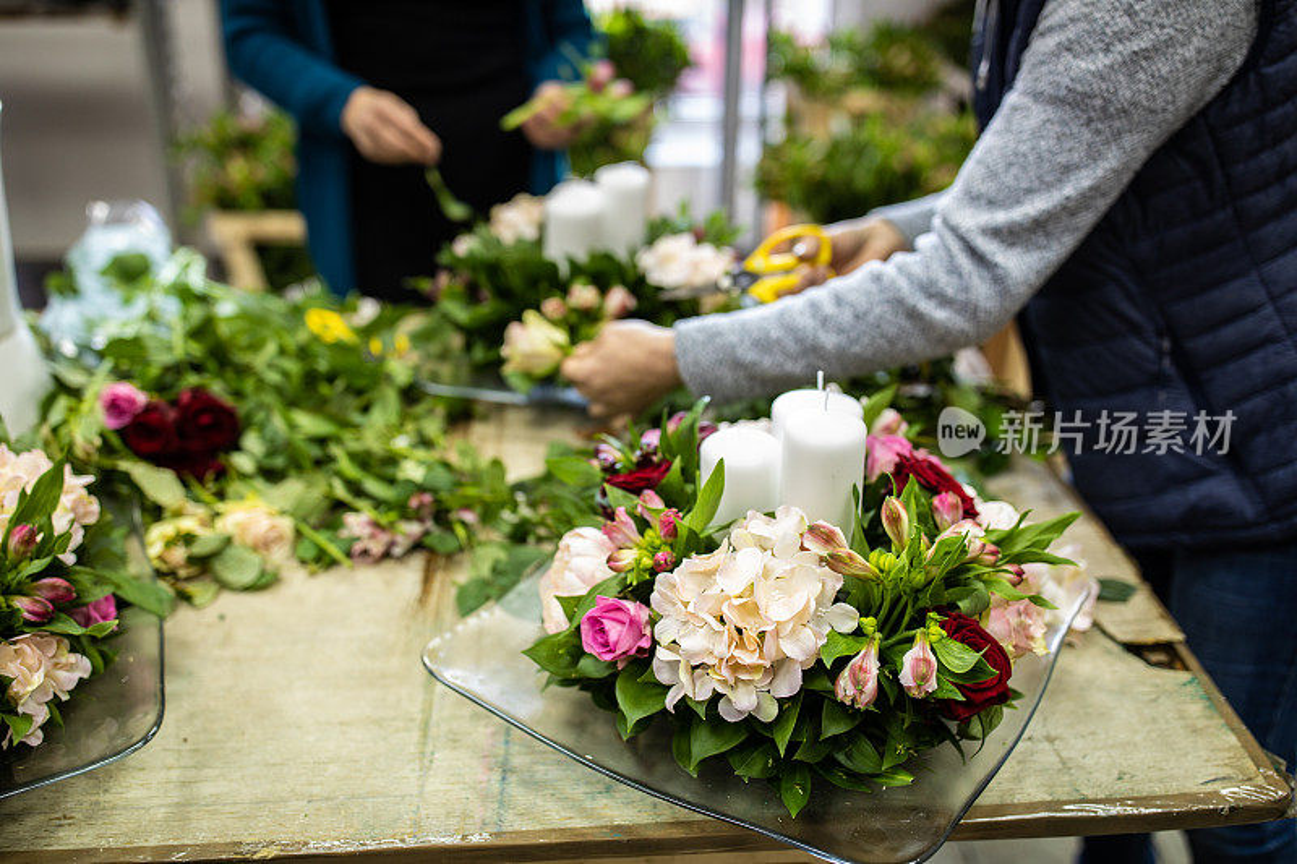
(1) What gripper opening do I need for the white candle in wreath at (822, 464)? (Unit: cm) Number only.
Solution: 6.3
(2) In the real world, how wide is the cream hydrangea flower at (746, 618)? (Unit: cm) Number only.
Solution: 11.8
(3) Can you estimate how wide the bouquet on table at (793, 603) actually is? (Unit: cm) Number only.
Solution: 37.1
